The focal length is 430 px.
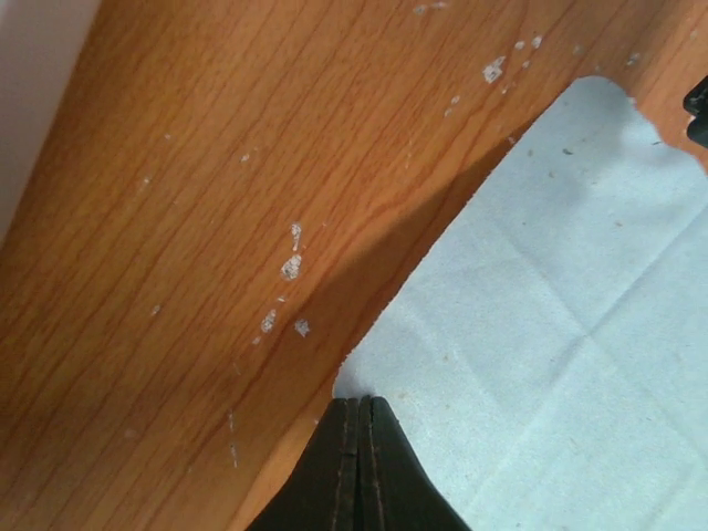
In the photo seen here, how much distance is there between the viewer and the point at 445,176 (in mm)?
124

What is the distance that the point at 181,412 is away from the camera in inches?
4.50

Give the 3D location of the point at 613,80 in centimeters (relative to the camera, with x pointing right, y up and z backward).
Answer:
(8.0, 5.7, -13.1)

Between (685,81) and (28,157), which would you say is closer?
(28,157)

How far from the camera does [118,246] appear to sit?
0.370 ft

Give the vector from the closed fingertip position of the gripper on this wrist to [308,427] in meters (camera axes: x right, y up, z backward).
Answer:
(-0.013, -0.009, -0.024)

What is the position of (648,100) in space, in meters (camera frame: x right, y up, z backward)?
(0.092, 0.052, -0.132)

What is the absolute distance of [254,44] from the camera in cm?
11.8

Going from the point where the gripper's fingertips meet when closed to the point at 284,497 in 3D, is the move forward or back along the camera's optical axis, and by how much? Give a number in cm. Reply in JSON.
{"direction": "back", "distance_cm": 3.8}

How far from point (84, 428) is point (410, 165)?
0.368 ft

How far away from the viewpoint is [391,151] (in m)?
0.122

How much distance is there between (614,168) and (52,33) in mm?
160

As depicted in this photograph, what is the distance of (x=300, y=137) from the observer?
4.69 inches

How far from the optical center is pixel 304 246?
0.390 ft

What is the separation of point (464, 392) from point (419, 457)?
2.2cm

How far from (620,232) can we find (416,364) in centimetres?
7.4

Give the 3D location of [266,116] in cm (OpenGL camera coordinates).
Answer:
(-2.3, 4.1, -11.8)

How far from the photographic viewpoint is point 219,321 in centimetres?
11.6

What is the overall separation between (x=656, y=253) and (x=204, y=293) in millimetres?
134

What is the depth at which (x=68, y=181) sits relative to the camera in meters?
0.111

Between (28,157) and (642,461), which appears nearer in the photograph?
(28,157)

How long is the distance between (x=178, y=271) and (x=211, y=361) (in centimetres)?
2.5

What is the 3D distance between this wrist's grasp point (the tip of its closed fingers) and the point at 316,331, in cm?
3.1

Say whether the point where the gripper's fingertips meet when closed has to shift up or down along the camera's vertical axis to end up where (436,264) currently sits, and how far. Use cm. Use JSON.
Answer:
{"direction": "up", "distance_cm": 3.5}
